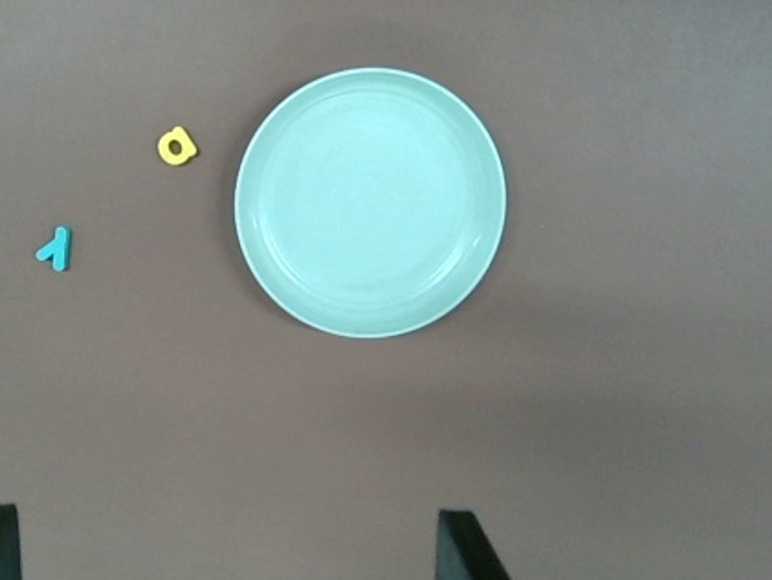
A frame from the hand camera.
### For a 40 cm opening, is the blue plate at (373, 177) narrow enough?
yes

